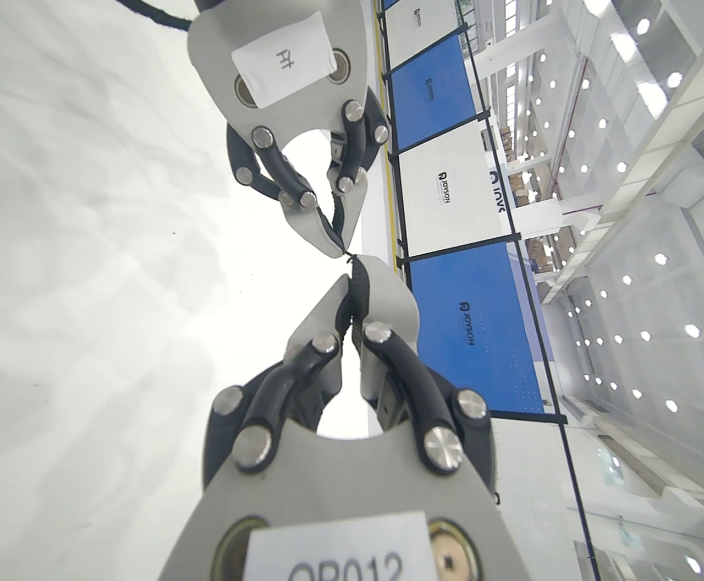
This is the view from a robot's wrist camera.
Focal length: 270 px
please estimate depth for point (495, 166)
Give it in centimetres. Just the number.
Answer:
231.7
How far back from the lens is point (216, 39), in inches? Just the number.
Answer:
3.7
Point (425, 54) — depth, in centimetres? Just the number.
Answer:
300.8
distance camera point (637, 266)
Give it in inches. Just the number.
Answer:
168.3
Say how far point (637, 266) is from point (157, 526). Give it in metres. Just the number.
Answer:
6.491
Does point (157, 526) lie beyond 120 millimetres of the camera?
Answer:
Yes.
